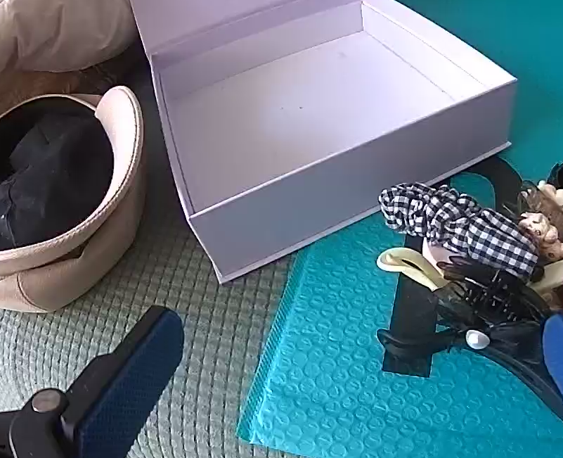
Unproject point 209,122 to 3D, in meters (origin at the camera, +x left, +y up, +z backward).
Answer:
(0.065, 0.091, -0.368)

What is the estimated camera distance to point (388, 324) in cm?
22.7

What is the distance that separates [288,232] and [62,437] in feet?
0.655

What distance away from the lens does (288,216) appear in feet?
0.819

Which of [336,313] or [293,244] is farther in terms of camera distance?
[293,244]

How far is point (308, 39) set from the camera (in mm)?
408

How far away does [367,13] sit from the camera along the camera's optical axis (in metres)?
0.395

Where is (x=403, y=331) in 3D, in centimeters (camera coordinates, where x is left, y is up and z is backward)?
(-6.4, -5.6, -22.3)

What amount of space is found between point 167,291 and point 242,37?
0.249m

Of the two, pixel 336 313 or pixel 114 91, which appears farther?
pixel 114 91

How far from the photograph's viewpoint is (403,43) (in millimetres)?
358

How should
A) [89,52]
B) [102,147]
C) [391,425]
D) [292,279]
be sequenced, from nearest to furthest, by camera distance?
[391,425]
[292,279]
[102,147]
[89,52]

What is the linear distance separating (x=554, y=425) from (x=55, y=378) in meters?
0.297

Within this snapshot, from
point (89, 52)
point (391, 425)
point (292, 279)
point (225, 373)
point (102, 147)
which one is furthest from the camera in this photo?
point (89, 52)

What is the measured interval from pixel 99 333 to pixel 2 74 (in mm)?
242

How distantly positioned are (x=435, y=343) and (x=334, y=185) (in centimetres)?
10.4

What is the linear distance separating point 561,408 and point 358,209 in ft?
0.552

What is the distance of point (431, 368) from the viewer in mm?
207

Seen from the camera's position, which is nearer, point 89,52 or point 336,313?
point 336,313

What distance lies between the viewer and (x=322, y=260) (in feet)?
0.858

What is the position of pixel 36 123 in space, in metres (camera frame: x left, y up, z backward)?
(0.234, 0.088, -0.351)

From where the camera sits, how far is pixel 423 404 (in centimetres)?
19.6

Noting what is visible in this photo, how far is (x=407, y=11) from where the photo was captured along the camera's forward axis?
327 mm
